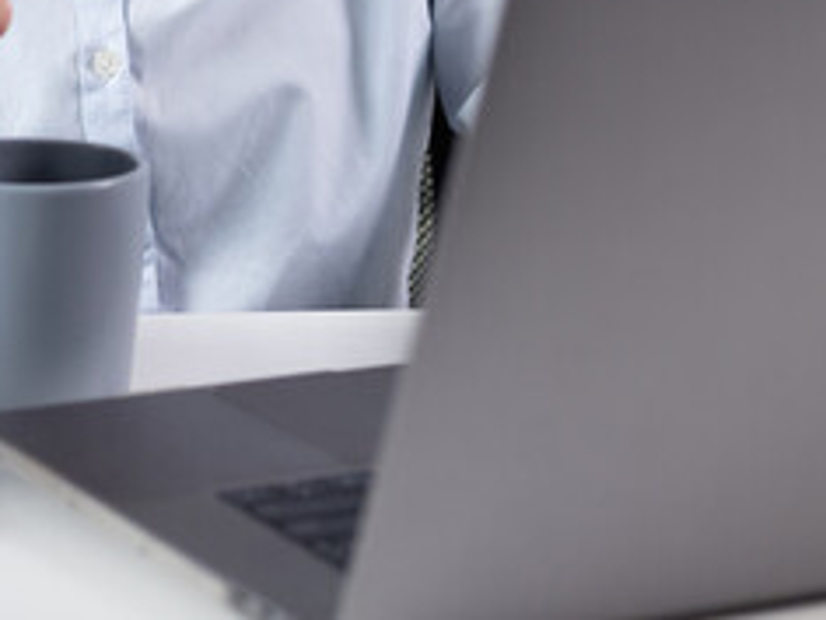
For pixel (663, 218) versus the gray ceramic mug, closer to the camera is pixel (663, 218).
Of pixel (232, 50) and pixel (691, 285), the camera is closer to pixel (691, 285).
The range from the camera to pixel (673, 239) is 105.2 cm.
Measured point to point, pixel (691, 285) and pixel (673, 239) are 1.8 cm apart.
